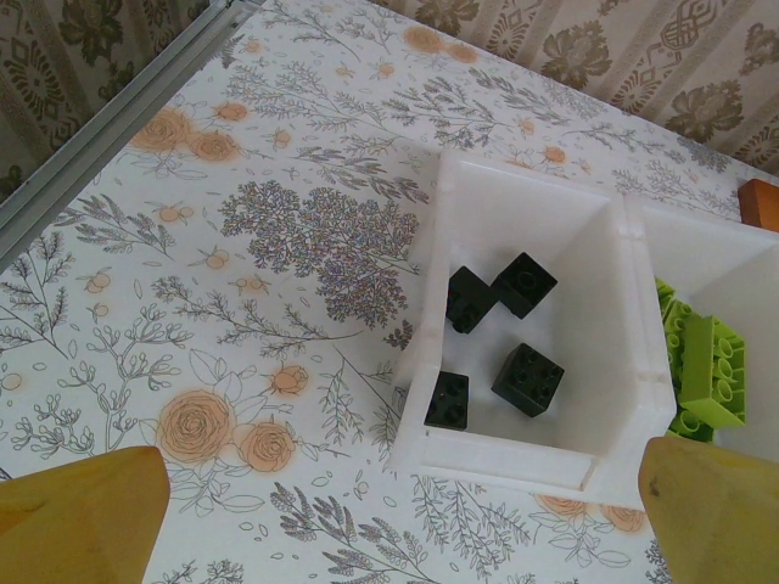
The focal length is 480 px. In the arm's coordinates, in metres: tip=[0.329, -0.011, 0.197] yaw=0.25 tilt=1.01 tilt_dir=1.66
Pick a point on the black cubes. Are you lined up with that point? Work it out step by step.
Black cubes: pixel (527, 377)
Going straight down, the gripper lands at: (319, 533)
Error right in the image ≈ 0.117 m
Error up in the image ≈ 0.084 m
Image right, in the arm's axes = (cos(yaw), sin(yaw)) = (cos(0.25), sin(0.25)) = (0.969, 0.247)
Image up, in the arm's axes = (-sin(yaw), cos(yaw)) = (-0.247, 0.969)
Move = error right · image right + error up · image up = 0.117 · (0.969, 0.247) + 0.084 · (-0.247, 0.969) = (0.093, 0.110) m
Target = tip + move = (0.329, -0.011) + (0.093, 0.110) = (0.422, 0.099) m
Length of the move = √(0.093² + 0.110²) = 0.144 m
Lined up (within 0.02 m)? 0.144 ≥ 0.02, so no
